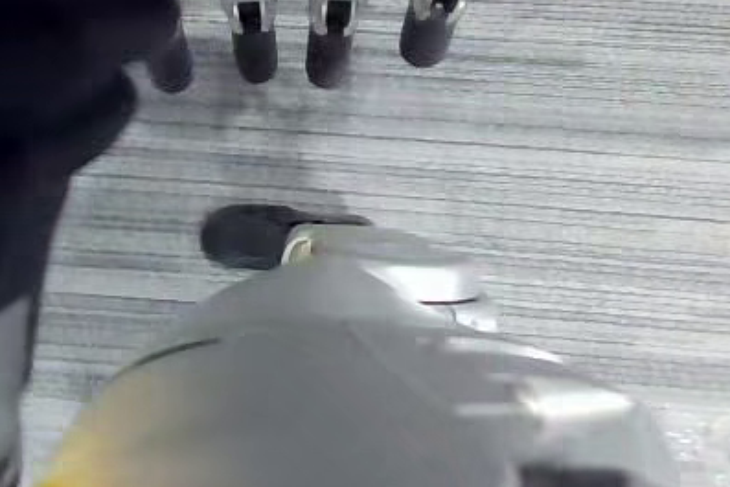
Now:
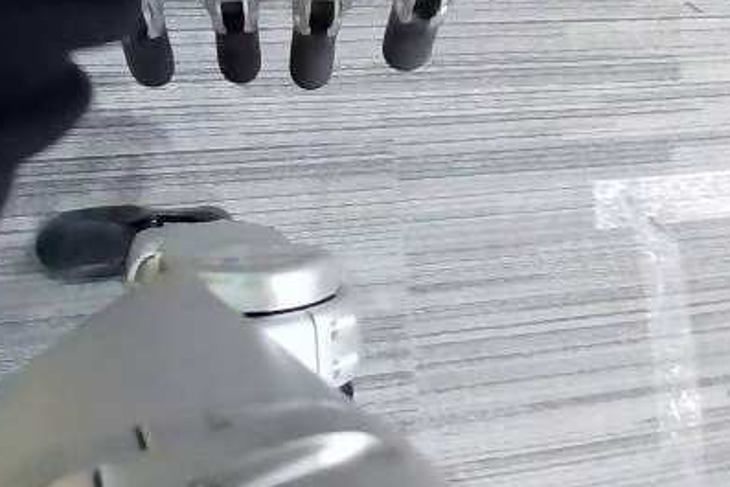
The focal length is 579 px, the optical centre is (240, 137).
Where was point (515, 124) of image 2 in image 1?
[578, 325]
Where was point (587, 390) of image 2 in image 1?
out of view
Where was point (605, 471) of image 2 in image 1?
out of view
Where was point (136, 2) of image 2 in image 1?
on the gripper
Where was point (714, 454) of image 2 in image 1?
out of view
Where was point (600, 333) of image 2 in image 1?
out of view
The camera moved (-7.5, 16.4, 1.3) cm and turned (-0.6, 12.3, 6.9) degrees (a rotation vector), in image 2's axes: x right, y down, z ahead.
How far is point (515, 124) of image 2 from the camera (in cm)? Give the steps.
Same point in image 1: (578, 325)
Lens distortion: small
Corrected for the turn = (578, 325) rotated by (0.6, -12.3, -6.9) degrees = (444, 270)
Disparity in y = 270 - 124 = 146 px
Pixels from centre = 270 - 137 = 133 px
Depth = (focal length * move down - pixels from centre * move ahead) / disparity = (579 * 16.4 - 133 * 1.3) / 146 = (9495.6 - 172.9) / 146 = 9322.7 / 146 = 63.9 cm
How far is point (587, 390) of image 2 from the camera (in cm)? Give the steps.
Same point in image 1: out of view, so can't triangulate
Estimated depth ≈ 61.3 cm
